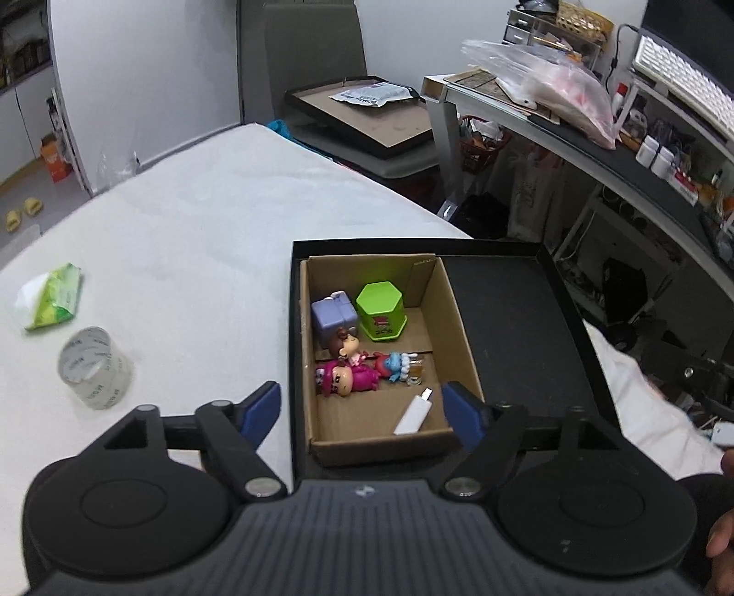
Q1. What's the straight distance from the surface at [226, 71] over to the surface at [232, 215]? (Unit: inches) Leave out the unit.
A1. 52.3

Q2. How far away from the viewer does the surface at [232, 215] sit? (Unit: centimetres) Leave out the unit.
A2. 51.6

